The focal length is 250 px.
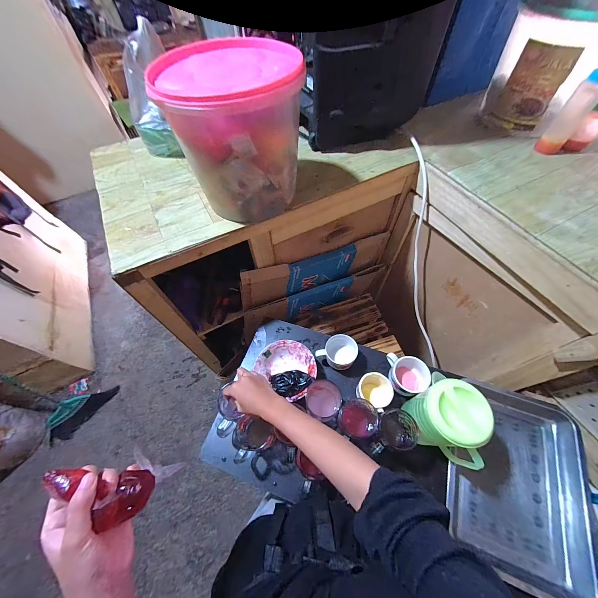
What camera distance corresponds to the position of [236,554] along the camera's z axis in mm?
473

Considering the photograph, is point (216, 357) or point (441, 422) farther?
point (216, 357)

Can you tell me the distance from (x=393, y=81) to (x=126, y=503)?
2.988ft

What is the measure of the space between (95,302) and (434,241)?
2073 mm

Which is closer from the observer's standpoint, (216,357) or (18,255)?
(216,357)

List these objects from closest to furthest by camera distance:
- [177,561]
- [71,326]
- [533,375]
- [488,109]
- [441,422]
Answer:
[441,422], [533,375], [488,109], [177,561], [71,326]

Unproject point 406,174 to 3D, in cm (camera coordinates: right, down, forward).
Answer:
(30.2, -35.0, 70.5)

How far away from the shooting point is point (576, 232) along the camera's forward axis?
1.698 feet

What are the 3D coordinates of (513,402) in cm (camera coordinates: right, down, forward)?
(52.8, 25.5, 61.9)

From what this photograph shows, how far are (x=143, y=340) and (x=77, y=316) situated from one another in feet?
1.397

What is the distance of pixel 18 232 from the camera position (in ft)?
4.127

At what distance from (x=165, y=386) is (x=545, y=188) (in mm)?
1693

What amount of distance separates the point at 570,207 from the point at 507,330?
31.5cm

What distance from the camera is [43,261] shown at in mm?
1490

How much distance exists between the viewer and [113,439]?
1291 millimetres

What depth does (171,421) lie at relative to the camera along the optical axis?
51.11 inches

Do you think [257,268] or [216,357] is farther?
[216,357]

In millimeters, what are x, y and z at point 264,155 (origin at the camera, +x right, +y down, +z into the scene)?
(-62, -259, 453)

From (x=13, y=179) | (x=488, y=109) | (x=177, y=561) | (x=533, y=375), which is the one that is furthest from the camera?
(x=13, y=179)

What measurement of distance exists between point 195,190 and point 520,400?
0.966 metres

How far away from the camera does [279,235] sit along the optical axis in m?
0.640

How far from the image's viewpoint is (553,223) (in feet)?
1.755

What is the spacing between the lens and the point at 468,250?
675 mm
